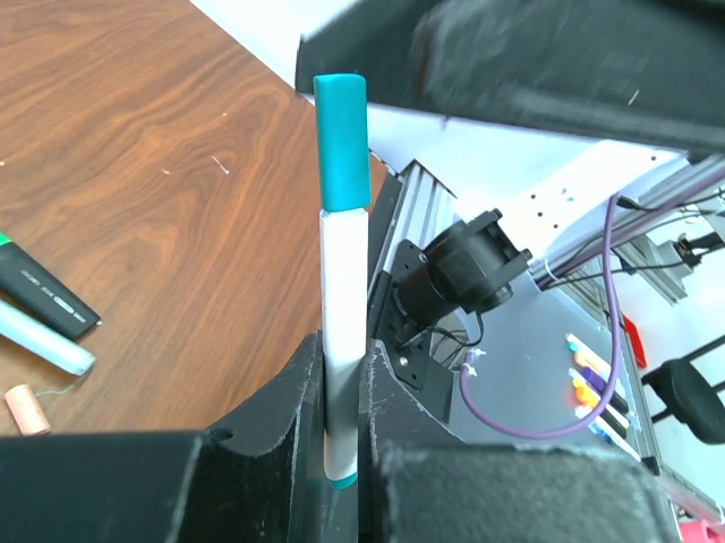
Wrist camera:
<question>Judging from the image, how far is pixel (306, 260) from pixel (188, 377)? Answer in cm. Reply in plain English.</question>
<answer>From pixel (306, 260) to pixel (188, 377) it is 17.7 centimetres.</answer>
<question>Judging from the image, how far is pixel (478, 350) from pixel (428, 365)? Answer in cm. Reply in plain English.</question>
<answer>From pixel (478, 350) to pixel (428, 365) it is 9.9 centimetres.</answer>
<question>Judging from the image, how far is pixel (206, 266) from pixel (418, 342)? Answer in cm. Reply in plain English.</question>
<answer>From pixel (206, 266) to pixel (418, 342) it is 23.4 centimetres.</answer>
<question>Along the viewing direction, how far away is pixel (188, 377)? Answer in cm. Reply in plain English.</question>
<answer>The estimated depth of pixel (188, 377) from the camera is 32.4 centimetres.</answer>
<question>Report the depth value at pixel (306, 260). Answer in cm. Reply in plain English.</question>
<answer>Seen from the camera, pixel (306, 260) lies at a depth of 46.1 centimetres.</answer>
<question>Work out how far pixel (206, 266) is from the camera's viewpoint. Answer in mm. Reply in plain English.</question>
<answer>Along the camera's viewing axis, pixel (206, 266) is 382 millimetres out.</answer>
